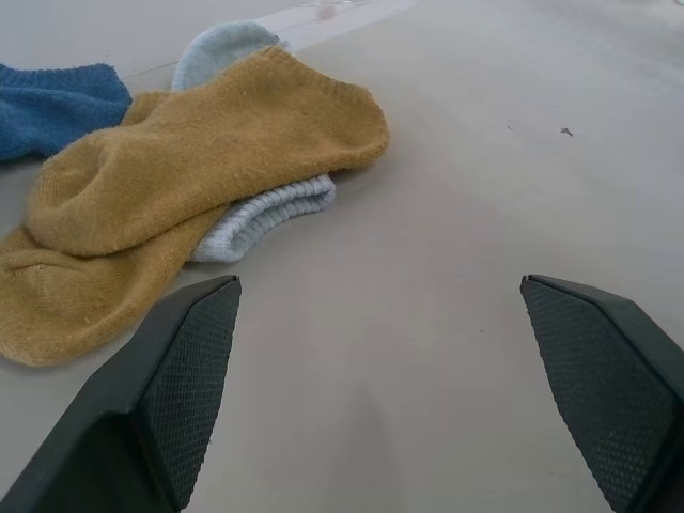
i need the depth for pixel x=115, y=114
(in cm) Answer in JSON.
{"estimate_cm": 21.7}
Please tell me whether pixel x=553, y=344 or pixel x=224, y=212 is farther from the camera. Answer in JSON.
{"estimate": "pixel x=224, y=212"}
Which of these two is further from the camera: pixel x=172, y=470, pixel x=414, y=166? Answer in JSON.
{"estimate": "pixel x=414, y=166"}
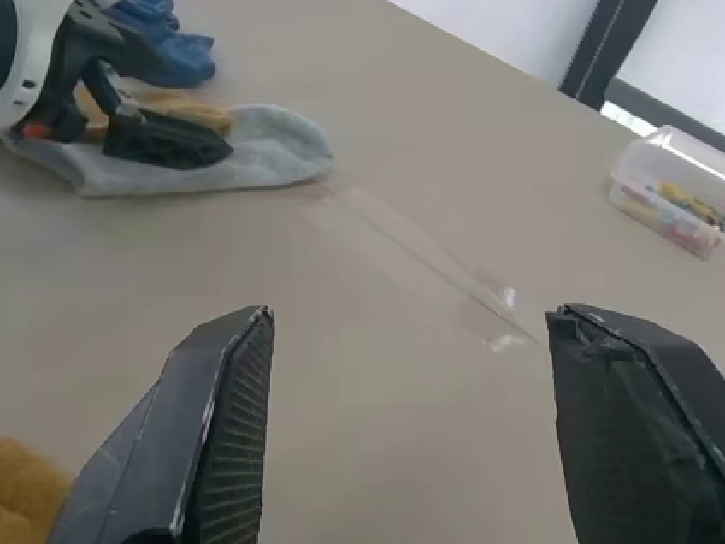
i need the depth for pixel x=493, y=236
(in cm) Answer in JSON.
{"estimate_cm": 41.3}
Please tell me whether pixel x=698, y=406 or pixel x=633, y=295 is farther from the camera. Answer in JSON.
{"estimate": "pixel x=633, y=295"}
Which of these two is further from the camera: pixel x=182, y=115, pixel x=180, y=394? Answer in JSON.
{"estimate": "pixel x=182, y=115"}
